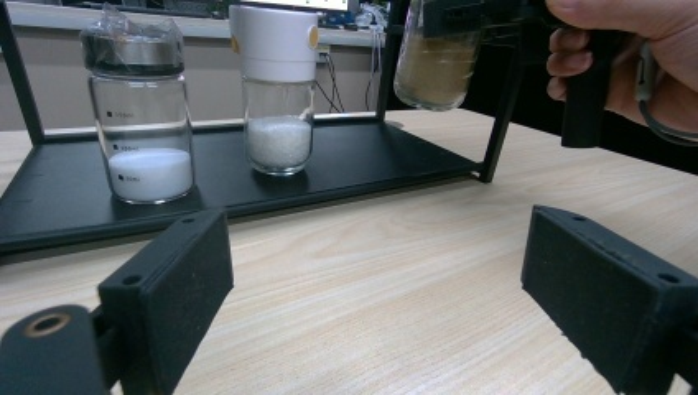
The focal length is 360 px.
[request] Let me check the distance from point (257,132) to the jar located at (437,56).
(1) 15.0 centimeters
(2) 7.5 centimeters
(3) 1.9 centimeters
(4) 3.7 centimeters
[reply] (1) 15.0 centimeters
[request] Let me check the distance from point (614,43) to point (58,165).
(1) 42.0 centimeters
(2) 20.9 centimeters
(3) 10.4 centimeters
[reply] (1) 42.0 centimeters
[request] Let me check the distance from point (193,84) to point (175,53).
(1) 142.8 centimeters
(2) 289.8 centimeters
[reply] (1) 142.8 centimeters
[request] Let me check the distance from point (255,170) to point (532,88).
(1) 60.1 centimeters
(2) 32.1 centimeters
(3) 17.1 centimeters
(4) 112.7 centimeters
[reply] (4) 112.7 centimeters
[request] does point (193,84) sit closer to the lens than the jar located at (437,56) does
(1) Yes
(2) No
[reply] (2) No
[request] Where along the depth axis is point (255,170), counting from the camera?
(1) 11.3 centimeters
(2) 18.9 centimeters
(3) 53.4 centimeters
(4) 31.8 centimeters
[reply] (4) 31.8 centimeters
